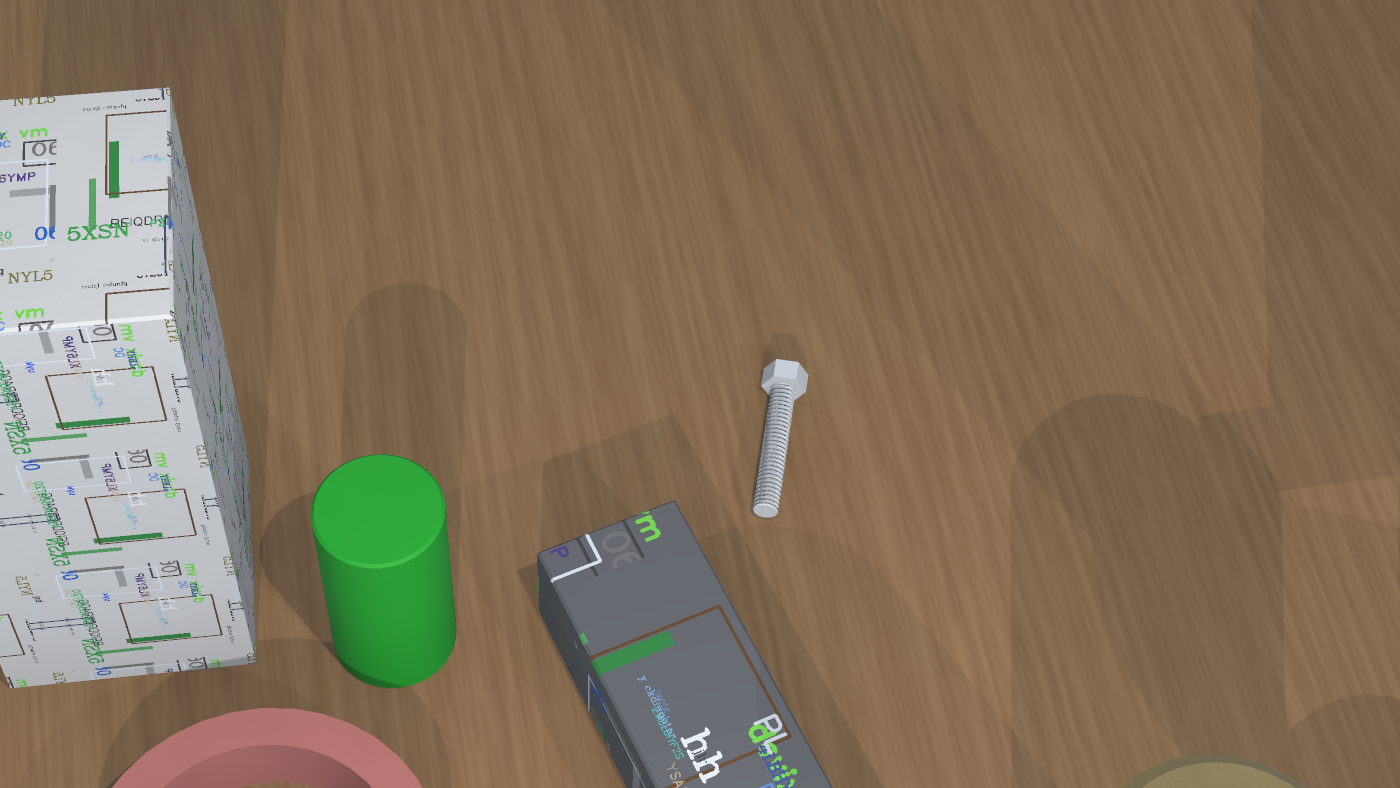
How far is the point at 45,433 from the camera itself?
0.607 metres

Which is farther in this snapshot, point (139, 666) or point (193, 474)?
point (139, 666)

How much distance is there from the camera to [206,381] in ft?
2.107

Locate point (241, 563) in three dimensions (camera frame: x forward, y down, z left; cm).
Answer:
(69.8, 4.9, 13.2)

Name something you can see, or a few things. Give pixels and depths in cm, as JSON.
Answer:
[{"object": "box", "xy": [113, 404], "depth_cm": 60.0}]

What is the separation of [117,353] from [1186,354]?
0.367 meters

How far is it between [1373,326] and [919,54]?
18.5 cm

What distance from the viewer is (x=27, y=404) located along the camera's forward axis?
0.596m

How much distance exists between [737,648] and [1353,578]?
0.661ft

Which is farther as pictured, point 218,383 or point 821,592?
point 821,592

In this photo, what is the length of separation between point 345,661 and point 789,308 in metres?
0.192

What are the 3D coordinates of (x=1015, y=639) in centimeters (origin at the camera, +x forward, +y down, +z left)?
(73.3, 7.4, -9.5)

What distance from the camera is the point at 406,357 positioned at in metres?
0.783

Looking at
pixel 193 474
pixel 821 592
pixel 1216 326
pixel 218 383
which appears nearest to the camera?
pixel 193 474

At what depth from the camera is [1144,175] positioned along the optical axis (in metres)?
0.838

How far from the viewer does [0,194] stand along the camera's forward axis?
59.3 centimetres

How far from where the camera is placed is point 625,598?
0.695 metres

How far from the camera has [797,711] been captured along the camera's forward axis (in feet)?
2.352
